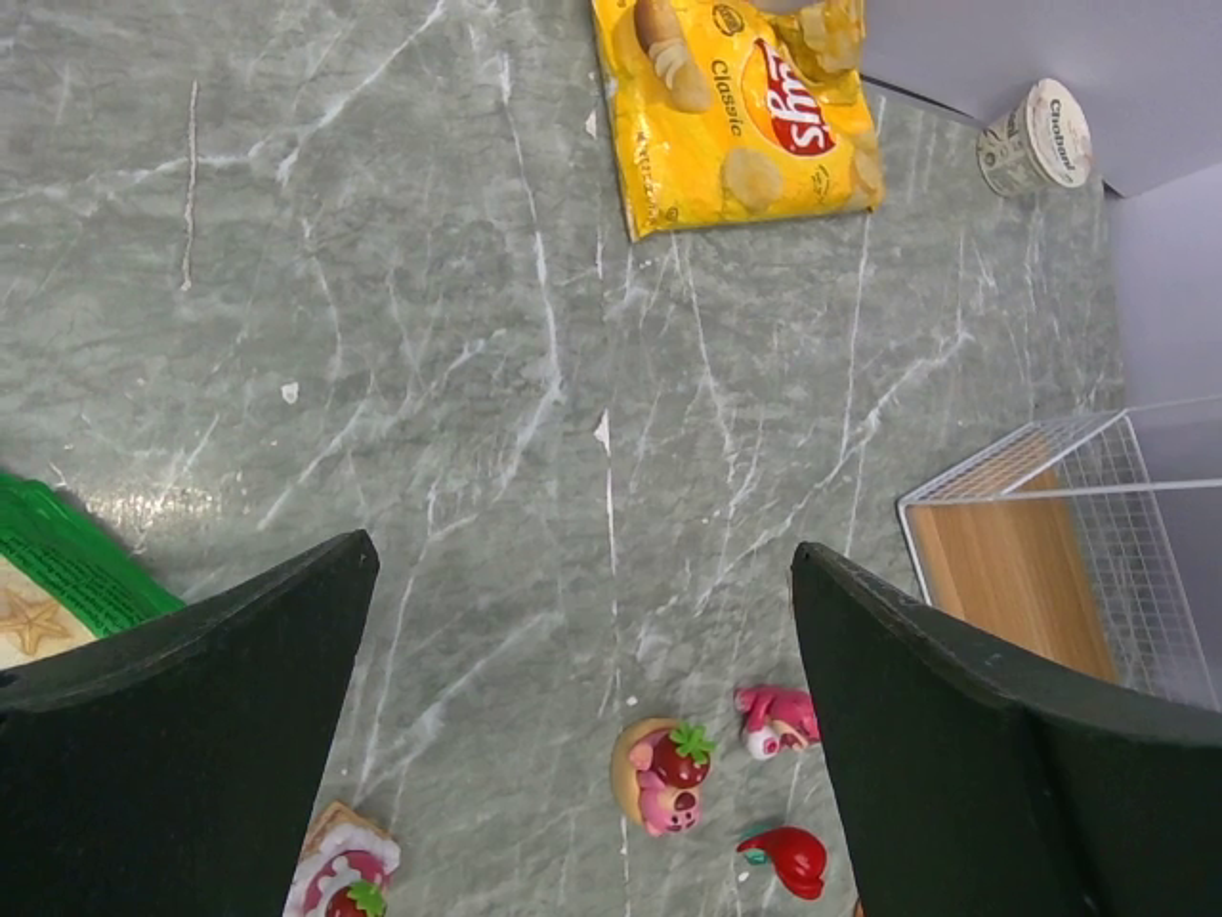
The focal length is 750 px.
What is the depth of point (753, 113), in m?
0.50
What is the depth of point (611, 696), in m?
0.44
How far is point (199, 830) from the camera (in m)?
0.09
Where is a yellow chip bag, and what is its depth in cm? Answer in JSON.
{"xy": [739, 115], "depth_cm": 49.7}
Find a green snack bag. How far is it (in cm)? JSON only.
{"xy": [73, 591], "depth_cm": 25.7}
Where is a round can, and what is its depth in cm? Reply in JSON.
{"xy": [1037, 148], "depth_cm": 62.1}
